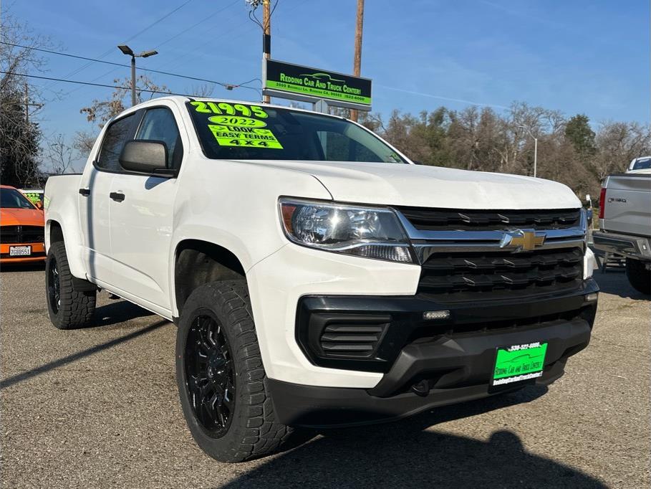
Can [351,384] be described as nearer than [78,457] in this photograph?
Yes

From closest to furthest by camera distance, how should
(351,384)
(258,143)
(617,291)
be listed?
(351,384) < (258,143) < (617,291)

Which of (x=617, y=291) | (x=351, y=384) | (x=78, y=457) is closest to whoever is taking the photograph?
(x=351, y=384)

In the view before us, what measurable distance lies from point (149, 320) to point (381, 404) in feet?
13.4

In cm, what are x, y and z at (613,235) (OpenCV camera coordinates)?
(329, -10, 690)

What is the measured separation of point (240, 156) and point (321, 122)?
1.07 metres

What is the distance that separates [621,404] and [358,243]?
2.45 meters

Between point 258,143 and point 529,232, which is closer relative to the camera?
point 529,232

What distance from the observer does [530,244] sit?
8.72 ft

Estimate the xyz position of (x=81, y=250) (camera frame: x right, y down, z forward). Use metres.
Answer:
(-1.99, 0.05, 4.93)

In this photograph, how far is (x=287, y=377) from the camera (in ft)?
7.84

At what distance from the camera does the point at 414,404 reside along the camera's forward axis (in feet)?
8.05

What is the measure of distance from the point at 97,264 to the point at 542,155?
66.3m

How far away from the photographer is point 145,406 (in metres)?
3.61

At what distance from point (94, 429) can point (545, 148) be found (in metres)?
68.0

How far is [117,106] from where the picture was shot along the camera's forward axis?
120 ft

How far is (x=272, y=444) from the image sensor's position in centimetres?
269

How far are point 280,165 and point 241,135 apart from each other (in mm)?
753

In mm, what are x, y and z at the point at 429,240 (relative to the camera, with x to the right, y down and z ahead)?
(414, -16, 2412)

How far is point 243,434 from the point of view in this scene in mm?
2608

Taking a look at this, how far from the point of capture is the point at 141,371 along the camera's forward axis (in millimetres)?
4298

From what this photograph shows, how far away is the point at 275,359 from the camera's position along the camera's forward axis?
2.42 meters

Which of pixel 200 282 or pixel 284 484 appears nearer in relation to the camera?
pixel 284 484
